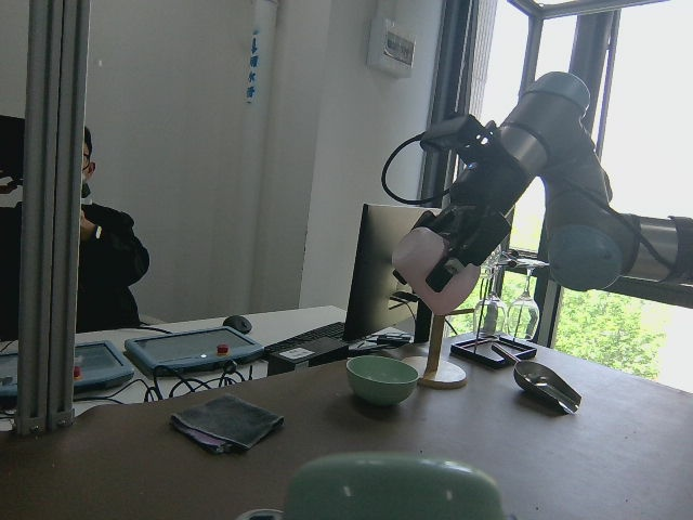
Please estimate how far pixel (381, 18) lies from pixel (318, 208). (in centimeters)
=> 101
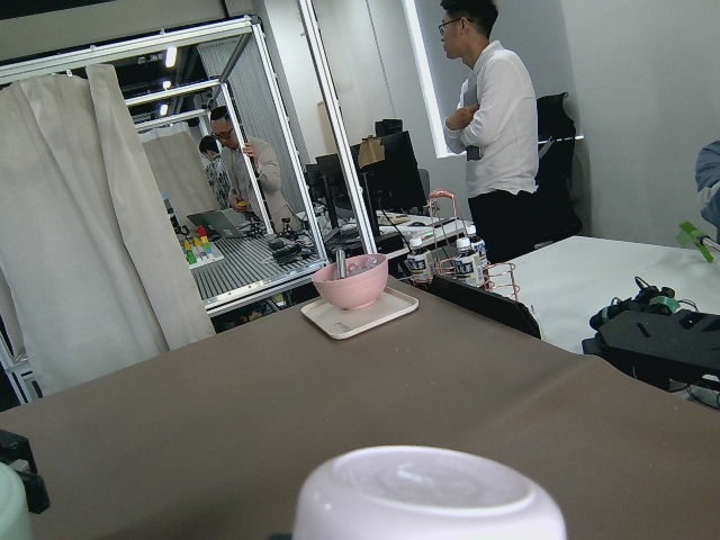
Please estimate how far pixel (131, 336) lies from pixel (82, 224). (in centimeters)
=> 43
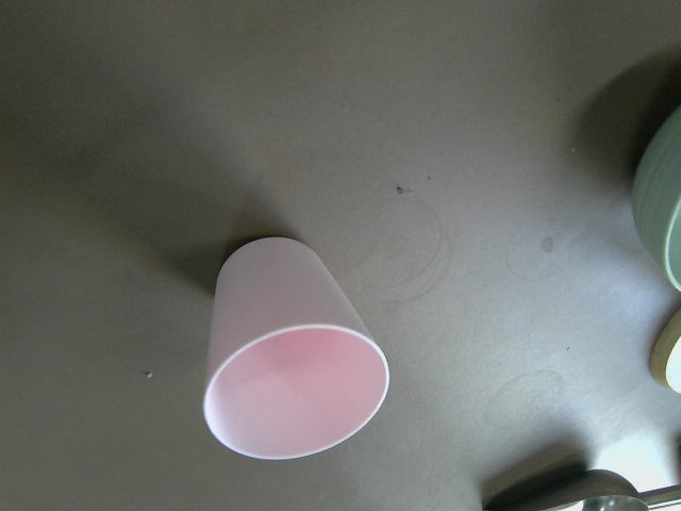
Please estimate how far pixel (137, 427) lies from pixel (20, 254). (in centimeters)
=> 13
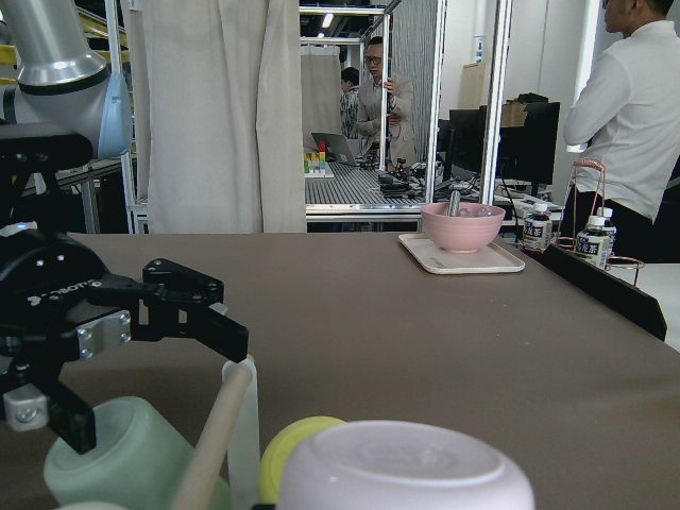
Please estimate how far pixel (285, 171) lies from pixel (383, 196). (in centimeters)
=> 51
